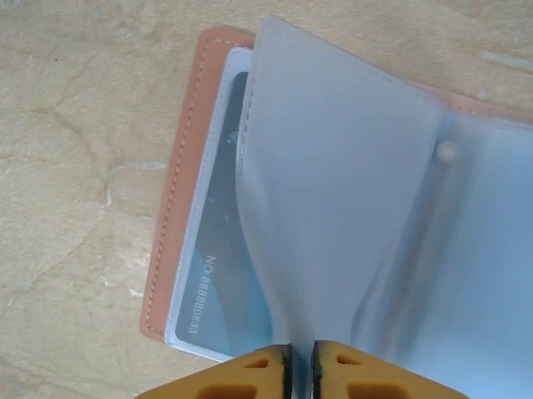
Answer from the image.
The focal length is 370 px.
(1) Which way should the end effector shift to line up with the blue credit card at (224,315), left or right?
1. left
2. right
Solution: 1.
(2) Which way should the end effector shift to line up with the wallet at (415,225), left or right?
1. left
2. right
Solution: 2.
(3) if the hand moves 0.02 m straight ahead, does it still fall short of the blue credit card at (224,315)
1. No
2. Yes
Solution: 2.
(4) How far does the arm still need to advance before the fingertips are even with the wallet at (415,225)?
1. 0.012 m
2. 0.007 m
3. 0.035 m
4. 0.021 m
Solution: 3.
